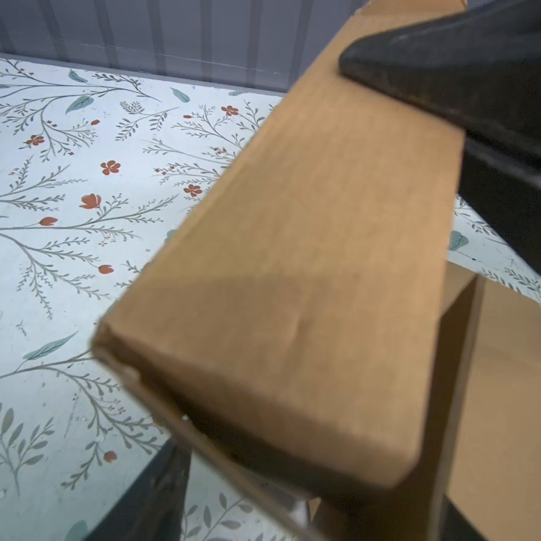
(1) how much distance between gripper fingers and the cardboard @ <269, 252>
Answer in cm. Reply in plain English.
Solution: From the fingertips, the distance to the cardboard @ <269, 252> comes to 6.6cm.
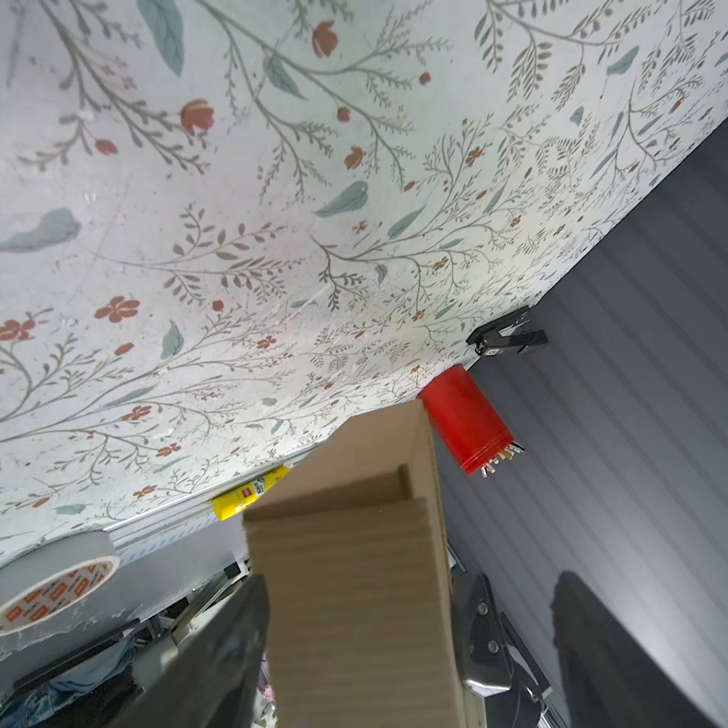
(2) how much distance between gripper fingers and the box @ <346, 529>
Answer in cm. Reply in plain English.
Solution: From the fingertips, the distance to the box @ <346, 529> comes to 2.5cm.
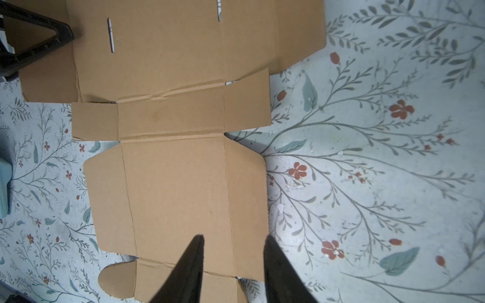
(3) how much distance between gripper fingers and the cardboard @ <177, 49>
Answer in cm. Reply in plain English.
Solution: From the fingertips, the distance to the cardboard @ <177, 49> comes to 18.8cm.
